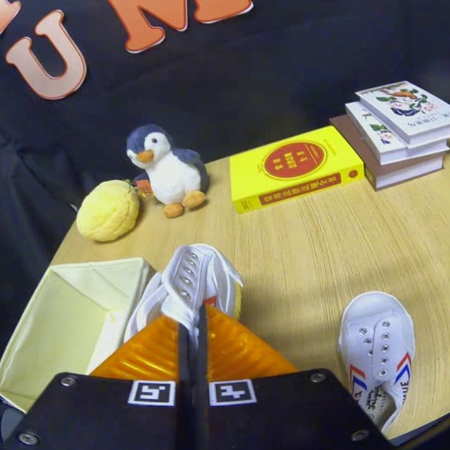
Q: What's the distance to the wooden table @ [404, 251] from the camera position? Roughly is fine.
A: ~12 inches
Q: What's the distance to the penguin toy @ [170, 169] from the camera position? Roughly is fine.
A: ~23 inches
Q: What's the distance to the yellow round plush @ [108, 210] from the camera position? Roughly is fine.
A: ~24 inches
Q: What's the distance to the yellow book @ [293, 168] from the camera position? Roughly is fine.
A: ~20 inches
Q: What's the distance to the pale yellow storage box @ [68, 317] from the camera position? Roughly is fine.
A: ~14 inches
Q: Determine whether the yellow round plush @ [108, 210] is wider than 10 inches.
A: No
